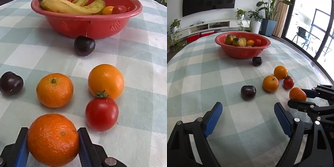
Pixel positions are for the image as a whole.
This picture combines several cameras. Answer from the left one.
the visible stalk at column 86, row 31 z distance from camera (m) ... 0.220
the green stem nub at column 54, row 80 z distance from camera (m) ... 0.153
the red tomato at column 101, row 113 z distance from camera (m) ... 0.135
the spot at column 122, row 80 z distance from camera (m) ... 0.160
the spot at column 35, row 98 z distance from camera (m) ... 0.173
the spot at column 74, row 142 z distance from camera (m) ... 0.100
